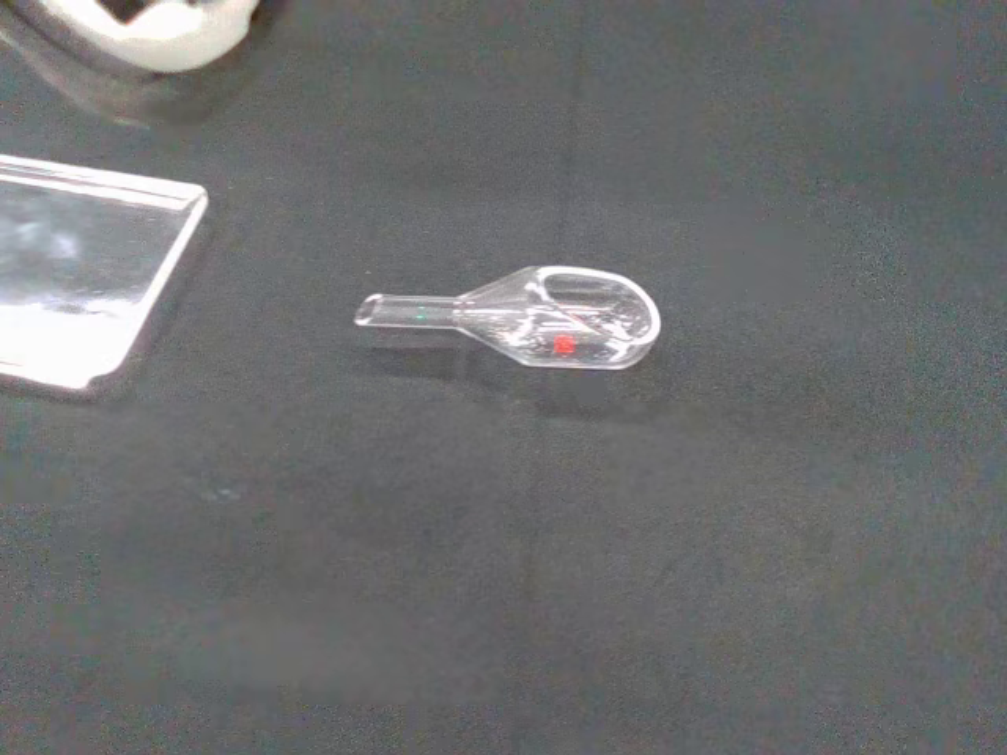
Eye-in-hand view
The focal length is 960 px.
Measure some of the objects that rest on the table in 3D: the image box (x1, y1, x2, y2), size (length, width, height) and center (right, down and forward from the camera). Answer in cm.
- clear glass weighing funnel: [356, 266, 661, 370]; [10.8, 3.1, 2.2]; [0.2, -2.2, 34.7] cm

